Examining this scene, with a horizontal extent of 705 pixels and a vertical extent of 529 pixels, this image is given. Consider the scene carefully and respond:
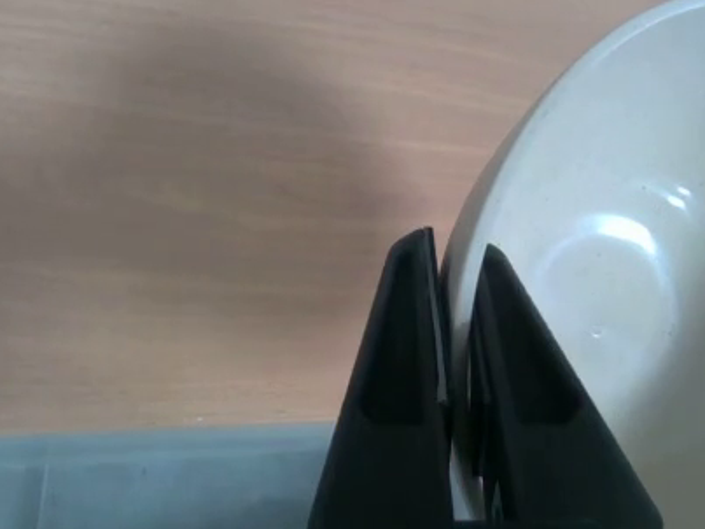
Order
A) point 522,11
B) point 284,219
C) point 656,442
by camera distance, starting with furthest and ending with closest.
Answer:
point 522,11, point 284,219, point 656,442

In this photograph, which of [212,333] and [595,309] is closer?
[595,309]

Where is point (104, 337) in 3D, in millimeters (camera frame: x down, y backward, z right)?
(27, -218, -91)

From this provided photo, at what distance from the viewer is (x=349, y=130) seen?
11.33 inches

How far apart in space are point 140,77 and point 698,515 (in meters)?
0.27

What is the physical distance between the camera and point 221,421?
21.7 cm

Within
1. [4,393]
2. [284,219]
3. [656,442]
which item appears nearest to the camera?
[656,442]

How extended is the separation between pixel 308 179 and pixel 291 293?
58 mm

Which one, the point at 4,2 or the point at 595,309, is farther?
the point at 4,2

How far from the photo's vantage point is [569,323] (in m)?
0.15

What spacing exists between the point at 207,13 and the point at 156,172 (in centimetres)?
9.7

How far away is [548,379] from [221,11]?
0.28 m

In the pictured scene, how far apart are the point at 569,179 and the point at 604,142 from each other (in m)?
0.01

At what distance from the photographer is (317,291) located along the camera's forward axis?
0.814ft

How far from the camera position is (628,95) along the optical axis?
0.13 metres

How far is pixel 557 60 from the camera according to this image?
35.8 centimetres

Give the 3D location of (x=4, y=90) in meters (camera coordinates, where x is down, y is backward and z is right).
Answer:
(-0.071, -0.247, -0.142)

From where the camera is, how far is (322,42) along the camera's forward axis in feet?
1.01

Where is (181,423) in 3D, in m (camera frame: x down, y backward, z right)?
(0.058, -0.213, -0.062)

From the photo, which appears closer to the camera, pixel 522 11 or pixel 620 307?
pixel 620 307

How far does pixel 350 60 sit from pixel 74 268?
17.2 centimetres

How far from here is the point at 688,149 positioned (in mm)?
142

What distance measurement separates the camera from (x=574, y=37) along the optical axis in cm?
37.4
